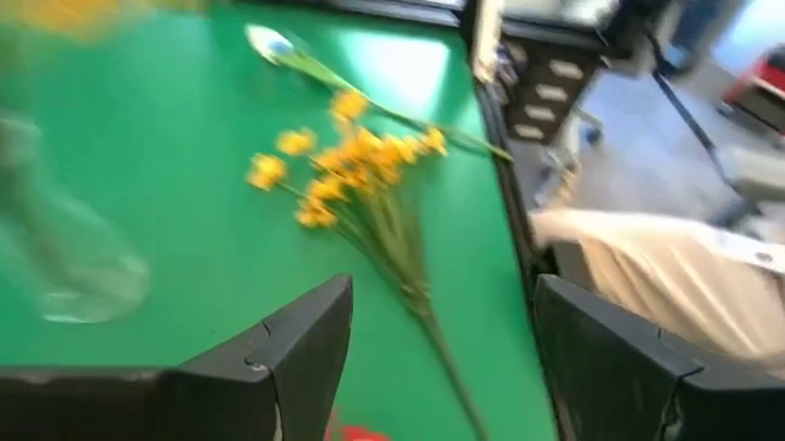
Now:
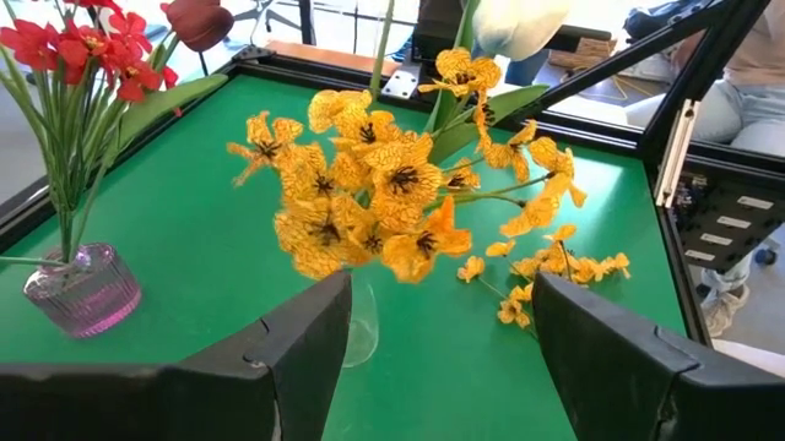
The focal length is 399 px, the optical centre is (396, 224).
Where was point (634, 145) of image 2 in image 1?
[451, 20]
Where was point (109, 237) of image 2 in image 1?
out of view
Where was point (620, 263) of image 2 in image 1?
[436, 142]
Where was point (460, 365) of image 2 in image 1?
[257, 284]
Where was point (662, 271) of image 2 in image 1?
[479, 145]
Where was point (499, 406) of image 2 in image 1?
hidden
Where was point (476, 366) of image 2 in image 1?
[276, 281]
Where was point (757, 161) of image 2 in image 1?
[564, 28]
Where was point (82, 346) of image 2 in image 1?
out of view
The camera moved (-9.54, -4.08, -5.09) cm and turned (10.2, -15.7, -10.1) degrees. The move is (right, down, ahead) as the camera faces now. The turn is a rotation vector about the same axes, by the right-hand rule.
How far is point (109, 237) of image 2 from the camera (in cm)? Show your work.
In image 1: out of view, so can't triangulate
Depth ≈ 44.3 cm
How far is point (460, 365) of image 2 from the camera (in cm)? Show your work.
In image 1: (257, 284)
Lens distortion: small
Without the rotation = (257, 284) rotated by (-10.2, 15.7, 10.1) degrees = (354, 338)
Disparity in x = 354 − 460 = -106 px
Pixels from centre = 354 − 396 = -42 px
Depth = (focal length × move right − pixels from centre × move ahead) ÷ disparity = (399 × (-9.54) − (-42) × (-5.09)) ÷ (-106) = (-3806.46 − 213.78) ÷ (-106) = -4020.24 ÷ (-106) = 37.9 cm
